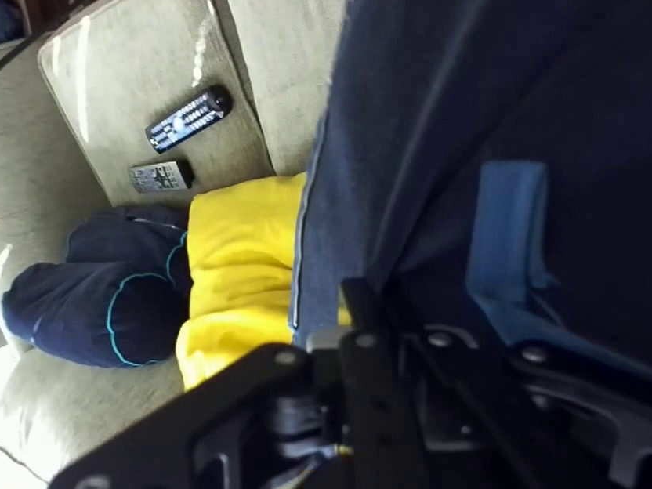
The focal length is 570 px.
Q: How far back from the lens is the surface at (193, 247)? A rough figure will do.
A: 84 cm
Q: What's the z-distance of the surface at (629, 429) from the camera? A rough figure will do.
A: 11 cm
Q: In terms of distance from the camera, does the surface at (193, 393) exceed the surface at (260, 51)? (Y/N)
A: N
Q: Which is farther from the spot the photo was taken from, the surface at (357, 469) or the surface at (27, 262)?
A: The surface at (27, 262)
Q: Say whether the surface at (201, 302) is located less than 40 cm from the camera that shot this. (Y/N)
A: N
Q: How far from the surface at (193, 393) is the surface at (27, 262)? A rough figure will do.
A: 126 cm
